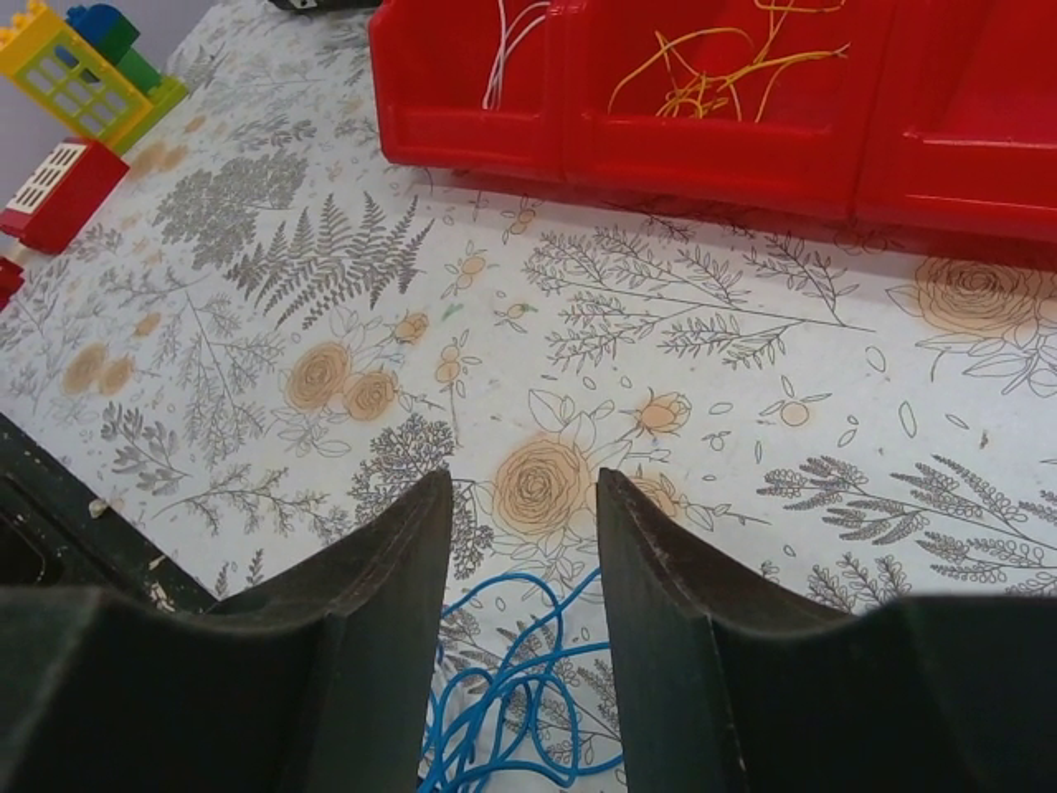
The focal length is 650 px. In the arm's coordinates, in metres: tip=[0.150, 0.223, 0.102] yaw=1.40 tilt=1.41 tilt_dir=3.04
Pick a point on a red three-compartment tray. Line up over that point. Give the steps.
Red three-compartment tray: at (927, 131)
Where the gripper would land: (633, 584)
Error right in the image: about 0.119 m
Error up in the image: about 0.121 m
Image right, in the arm's axes = (cos(yaw), sin(yaw)) = (cos(1.40), sin(1.40)) = (0.170, 0.985)
Image up, in the arm's axes = (-sin(yaw), cos(yaw)) = (-0.985, 0.170)
Move = error right * image right + error up * image up = 0.119 * (0.170, 0.985) + 0.121 * (-0.985, 0.170) = (-0.099, 0.138) m
Goal = tip + move = (0.150, 0.223) + (-0.099, 0.138) = (0.051, 0.361) m
Length of the move = sqrt((-0.099)^2 + 0.138^2) = 0.170 m
Already lined up (within 0.02 m)? 0.170 >= 0.02, so no
